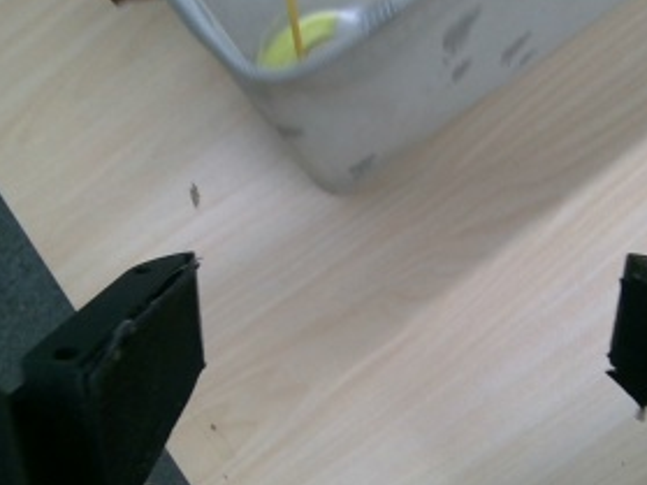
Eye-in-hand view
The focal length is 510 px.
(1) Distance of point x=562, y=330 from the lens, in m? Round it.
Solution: The camera is 0.30 metres from point x=562, y=330.
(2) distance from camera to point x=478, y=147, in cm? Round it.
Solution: 32 centimetres from the camera.
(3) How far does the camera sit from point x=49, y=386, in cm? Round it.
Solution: That's 6 centimetres.
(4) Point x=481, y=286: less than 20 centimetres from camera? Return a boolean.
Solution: false
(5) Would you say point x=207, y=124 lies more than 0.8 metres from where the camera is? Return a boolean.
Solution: false
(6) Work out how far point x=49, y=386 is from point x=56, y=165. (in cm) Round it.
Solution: Looks like 34 centimetres.
